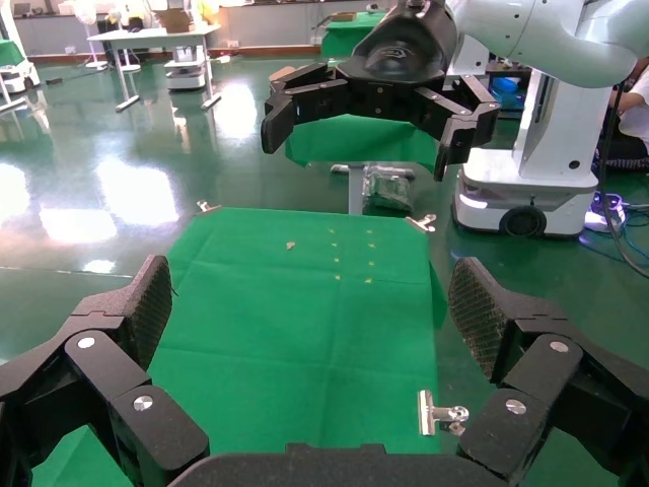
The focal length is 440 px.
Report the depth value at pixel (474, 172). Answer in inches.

Depth: 77.6 inches.

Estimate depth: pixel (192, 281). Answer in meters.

Maybe 0.853 meters.

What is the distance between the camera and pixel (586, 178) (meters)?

Its depth is about 1.839 meters.

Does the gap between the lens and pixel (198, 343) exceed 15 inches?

yes

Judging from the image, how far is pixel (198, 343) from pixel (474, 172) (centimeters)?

I get 158.3 centimeters.

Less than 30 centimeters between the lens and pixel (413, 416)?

no

